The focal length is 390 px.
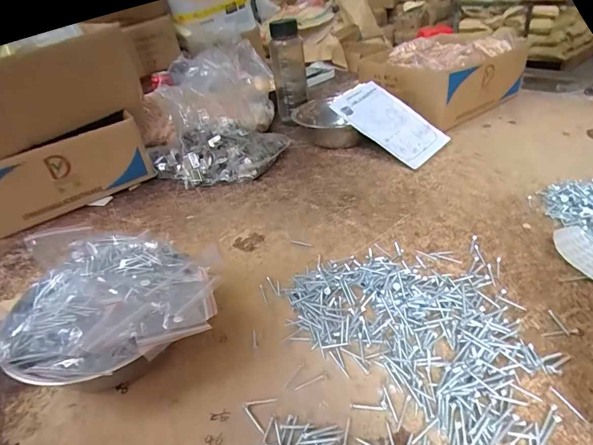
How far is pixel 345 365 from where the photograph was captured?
1.311ft

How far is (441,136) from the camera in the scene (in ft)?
2.637

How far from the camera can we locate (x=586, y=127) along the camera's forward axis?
0.796 m

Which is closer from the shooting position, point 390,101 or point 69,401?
point 69,401

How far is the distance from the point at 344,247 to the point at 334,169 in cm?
26.1

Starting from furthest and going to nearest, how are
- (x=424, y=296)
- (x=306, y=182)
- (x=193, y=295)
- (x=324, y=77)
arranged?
(x=324, y=77) → (x=306, y=182) → (x=424, y=296) → (x=193, y=295)

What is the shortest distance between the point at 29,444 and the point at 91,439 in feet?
0.200

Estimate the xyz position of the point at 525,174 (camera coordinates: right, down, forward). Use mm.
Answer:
(400, -85, 684)

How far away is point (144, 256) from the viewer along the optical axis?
0.434 meters

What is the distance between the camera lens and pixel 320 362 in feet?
1.338

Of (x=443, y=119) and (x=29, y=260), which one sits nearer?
(x=29, y=260)

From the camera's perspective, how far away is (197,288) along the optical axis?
0.395m

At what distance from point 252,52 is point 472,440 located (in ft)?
4.792

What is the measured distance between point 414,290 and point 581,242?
0.243 metres

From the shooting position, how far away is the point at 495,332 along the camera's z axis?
0.405 metres

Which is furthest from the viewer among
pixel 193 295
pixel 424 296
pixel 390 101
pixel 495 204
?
pixel 390 101

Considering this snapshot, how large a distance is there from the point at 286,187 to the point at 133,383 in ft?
1.392

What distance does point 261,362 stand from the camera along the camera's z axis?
1.367 ft

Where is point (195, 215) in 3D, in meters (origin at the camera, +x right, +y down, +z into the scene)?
(-0.178, -0.013, 0.687)

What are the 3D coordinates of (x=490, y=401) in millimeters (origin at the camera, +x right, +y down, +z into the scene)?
(172, 159, 346)

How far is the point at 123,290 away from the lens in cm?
39.5

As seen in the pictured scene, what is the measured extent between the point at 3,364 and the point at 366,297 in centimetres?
37.2

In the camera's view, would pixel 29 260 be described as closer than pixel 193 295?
No
